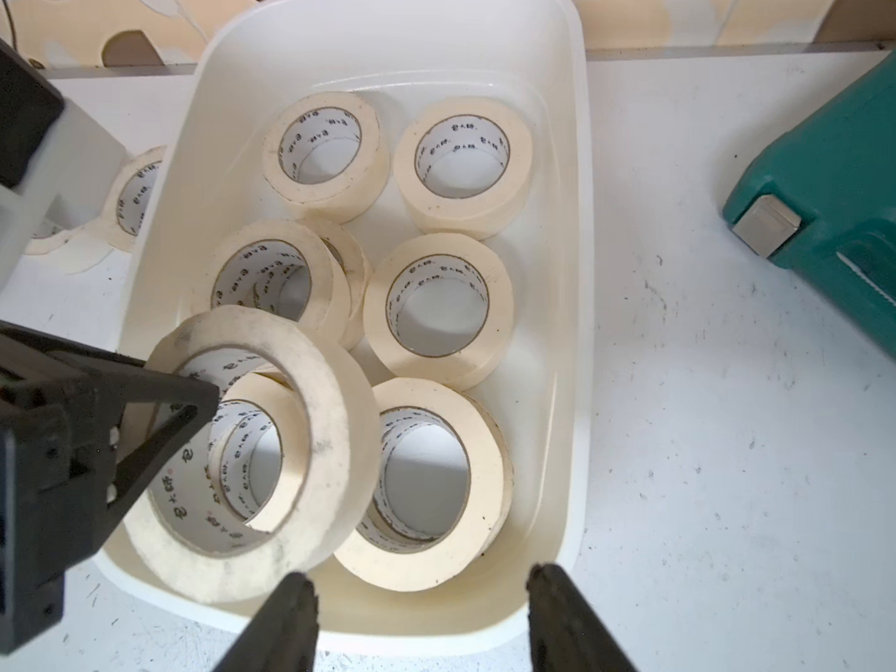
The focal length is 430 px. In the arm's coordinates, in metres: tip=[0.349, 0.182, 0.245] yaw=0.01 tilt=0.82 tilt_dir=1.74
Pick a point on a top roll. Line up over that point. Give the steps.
Top roll: pixel (330, 122)
Going straight down, the gripper lands at: (462, 552)
Error right in the image ≈ -0.119 m
Error up in the image ≈ 0.360 m
Image right, in the arm's axes = (cos(yaw), sin(yaw)) = (cos(0.01), sin(0.01)) = (1.000, 0.010)
Image up, in the arm's axes = (-sin(yaw), cos(yaw)) = (-0.010, 1.000)
Move = error right × image right + error up × image up = -0.119 × (1.000, 0.010) + 0.360 × (-0.010, 1.000) = (-0.123, 0.359) m
Goal = tip + move = (0.349, 0.182) + (-0.123, 0.359) = (0.226, 0.541) m
Length of the move = √((-0.123)² + 0.359²) = 0.379 m
Lined up already (within 0.02 m)? 0.379 ≥ 0.02, so no
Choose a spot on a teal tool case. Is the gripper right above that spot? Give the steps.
Teal tool case: pixel (877, 199)
Going straight down, the gripper lands at: (462, 552)
Error right in the image ≈ 0.279 m
Error up in the image ≈ 0.203 m
Image right, in the arm's axes = (cos(yaw), sin(yaw)) = (cos(0.01), sin(0.01)) = (1.000, 0.010)
Image up, in the arm's axes = (-sin(yaw), cos(yaw)) = (-0.010, 1.000)
Move = error right × image right + error up × image up = 0.279 × (1.000, 0.010) + 0.203 × (-0.010, 1.000) = (0.277, 0.206) m
Goal = tip + move = (0.349, 0.182) + (0.277, 0.206) = (0.626, 0.388) m
Length of the move = √(0.277² + 0.206²) = 0.345 m
Lined up (within 0.02 m)? 0.345 ≥ 0.02, so no
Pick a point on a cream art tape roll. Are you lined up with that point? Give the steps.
Cream art tape roll: pixel (462, 164)
Going straight down, the gripper lands at: (462, 552)
Error right in the image ≈ 0.006 m
Error up in the image ≈ 0.310 m
Image right, in the arm's axes = (cos(yaw), sin(yaw)) = (cos(0.01), sin(0.01)) = (1.000, 0.010)
Image up, in the arm's axes = (-sin(yaw), cos(yaw)) = (-0.010, 1.000)
Move = error right × image right + error up × image up = 0.006 × (1.000, 0.010) + 0.310 × (-0.010, 1.000) = (0.003, 0.310) m
Goal = tip + move = (0.349, 0.182) + (0.003, 0.310) = (0.352, 0.492) m
Length of the move = √(0.003² + 0.310²) = 0.310 m
Lined up (within 0.02 m)? 0.310 ≥ 0.02, so no
